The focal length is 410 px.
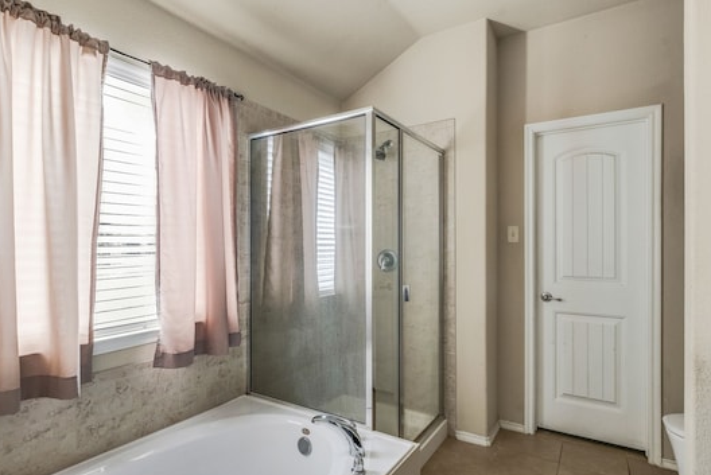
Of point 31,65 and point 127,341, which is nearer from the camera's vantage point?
point 31,65

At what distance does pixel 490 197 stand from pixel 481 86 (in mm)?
703

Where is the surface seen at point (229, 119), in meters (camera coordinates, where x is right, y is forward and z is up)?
(-0.66, 2.11, 0.62)

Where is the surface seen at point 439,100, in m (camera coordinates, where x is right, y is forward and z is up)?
(0.56, 2.82, 0.92)

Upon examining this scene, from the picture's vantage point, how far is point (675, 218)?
96.8 inches

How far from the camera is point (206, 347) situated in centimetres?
199

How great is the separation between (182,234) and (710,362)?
77.1 inches

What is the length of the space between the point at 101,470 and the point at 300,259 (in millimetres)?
1263

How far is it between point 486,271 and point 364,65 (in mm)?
1645

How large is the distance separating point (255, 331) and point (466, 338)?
1365 millimetres

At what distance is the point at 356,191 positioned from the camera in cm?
208

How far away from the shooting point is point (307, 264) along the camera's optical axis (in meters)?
2.22

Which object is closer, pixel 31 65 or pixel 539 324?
pixel 31 65

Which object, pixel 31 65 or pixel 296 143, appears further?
pixel 296 143

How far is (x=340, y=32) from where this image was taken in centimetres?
252

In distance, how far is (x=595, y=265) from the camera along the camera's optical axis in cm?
271

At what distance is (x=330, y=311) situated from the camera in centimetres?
217

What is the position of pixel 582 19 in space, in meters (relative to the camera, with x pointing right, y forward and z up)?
(1.42, 2.73, 1.38)

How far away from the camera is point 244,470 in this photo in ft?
6.06

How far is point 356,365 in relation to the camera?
2093 millimetres

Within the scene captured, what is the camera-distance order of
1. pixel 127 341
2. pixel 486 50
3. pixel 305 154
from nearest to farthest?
1. pixel 127 341
2. pixel 305 154
3. pixel 486 50

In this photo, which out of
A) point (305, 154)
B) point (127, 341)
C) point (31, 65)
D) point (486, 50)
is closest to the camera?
point (31, 65)

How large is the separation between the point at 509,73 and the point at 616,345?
6.26ft
